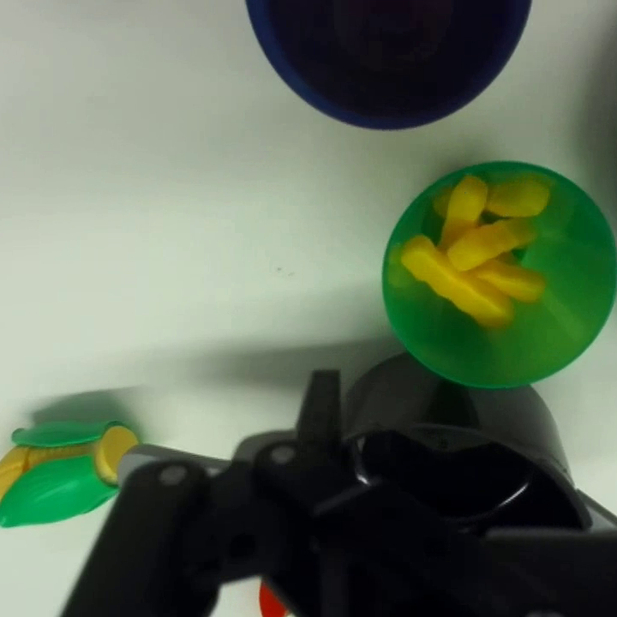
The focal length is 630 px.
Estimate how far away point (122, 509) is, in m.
0.100
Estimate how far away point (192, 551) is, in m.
0.100
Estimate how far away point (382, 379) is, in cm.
27.5
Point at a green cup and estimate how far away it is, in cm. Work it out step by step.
Pixel: (487, 358)
Opposite edges: (500, 162), (500, 387)
Span in pixels = 387 − 162 = 225 px
Actual span ≈ 7.9 cm
Distance = focal length × actual span ÷ span in pixels = 630 × 7.9 ÷ 225 = 22.1 cm
